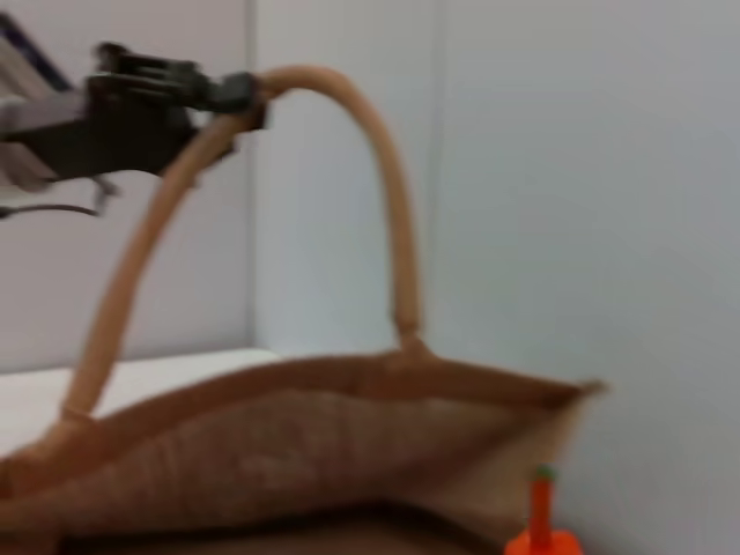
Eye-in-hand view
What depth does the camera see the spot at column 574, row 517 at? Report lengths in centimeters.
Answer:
Somewhere near 55.4 centimeters.
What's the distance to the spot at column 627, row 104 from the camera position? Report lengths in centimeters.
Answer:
The spot at column 627, row 104 sits about 48.1 centimeters away.
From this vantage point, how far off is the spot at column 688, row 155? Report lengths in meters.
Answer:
About 0.446 meters from the camera.
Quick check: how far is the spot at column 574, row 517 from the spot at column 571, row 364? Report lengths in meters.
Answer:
They're about 0.122 meters apart.
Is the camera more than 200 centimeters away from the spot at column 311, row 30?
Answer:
Nope.
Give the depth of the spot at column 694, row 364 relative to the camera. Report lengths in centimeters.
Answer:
It's 45.1 centimeters away.
